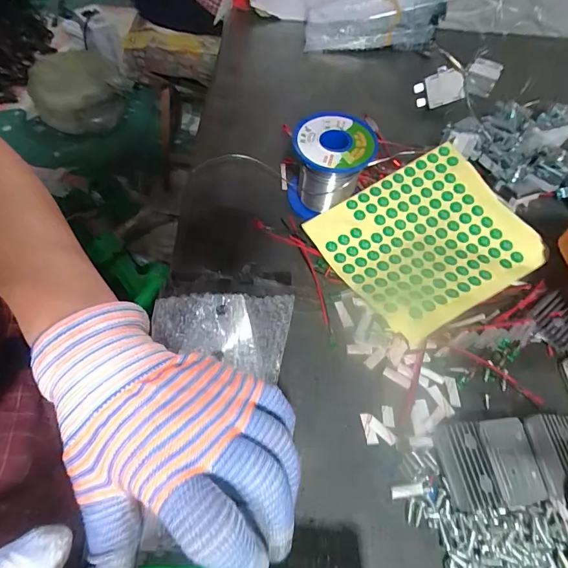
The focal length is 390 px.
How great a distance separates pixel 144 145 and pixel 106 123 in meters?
0.157

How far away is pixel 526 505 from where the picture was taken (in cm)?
22.0

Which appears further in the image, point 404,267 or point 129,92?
point 129,92

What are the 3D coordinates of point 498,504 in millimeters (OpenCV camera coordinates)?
(121, 124, 219)

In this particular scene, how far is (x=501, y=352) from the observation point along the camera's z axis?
277 mm

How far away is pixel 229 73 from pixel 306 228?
25.8 cm

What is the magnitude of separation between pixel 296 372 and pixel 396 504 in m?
0.096

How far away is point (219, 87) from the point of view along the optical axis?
439 millimetres

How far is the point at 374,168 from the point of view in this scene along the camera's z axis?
36.7 centimetres

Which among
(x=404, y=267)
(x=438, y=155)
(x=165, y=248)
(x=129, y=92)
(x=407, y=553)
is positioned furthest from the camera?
(x=129, y=92)

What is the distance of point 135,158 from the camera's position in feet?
5.505

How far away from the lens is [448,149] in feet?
1.122

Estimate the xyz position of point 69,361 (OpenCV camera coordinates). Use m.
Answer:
(-0.107, 0.038, 0.193)

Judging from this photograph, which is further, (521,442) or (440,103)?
(440,103)

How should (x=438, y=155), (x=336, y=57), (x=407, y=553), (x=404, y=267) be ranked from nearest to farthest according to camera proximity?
(x=407, y=553) < (x=404, y=267) < (x=438, y=155) < (x=336, y=57)

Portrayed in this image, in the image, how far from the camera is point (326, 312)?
11.39 inches

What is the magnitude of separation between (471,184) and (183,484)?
1.022 feet

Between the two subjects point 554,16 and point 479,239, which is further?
point 554,16

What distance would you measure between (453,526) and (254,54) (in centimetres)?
55.0

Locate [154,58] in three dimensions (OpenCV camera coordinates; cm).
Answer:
(-35.2, -61.2, 105.4)

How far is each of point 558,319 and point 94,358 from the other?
30.6 centimetres

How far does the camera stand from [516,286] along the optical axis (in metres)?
0.304

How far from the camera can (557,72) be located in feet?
1.451
